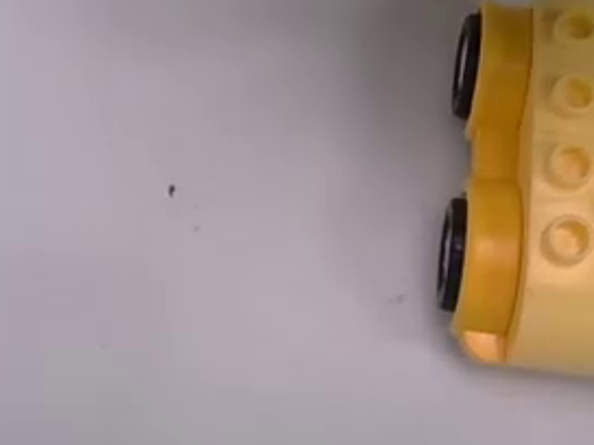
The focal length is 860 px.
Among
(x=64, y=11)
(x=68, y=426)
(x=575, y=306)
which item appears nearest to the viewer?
(x=575, y=306)

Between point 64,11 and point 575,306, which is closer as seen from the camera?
point 575,306

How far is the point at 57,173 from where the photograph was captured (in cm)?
22.4

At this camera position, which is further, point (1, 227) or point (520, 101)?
point (1, 227)

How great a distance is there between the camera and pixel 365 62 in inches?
8.94

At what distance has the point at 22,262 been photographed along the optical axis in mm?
219

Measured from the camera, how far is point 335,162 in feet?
0.73

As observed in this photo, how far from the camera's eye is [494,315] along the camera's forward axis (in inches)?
7.32

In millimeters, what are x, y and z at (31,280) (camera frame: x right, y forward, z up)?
(-66, 218, -14)

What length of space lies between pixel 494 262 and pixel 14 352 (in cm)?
11.7

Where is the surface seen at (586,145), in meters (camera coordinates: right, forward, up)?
(0.062, 0.180, 0.017)

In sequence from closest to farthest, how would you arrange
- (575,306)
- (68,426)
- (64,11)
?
(575,306)
(68,426)
(64,11)

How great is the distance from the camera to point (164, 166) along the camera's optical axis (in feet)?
0.73

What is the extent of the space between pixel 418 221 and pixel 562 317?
0.05 meters

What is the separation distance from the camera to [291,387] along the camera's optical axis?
0.21 metres

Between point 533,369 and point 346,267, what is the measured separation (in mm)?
51

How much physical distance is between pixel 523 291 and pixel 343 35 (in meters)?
0.09

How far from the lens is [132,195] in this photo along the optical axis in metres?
0.22

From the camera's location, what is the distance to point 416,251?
0.21 metres

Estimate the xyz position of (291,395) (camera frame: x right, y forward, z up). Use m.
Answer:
(-0.001, 0.209, -0.040)

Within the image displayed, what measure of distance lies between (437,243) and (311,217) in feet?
0.11

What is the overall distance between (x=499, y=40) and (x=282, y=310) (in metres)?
0.08

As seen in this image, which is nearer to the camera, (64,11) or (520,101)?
(520,101)
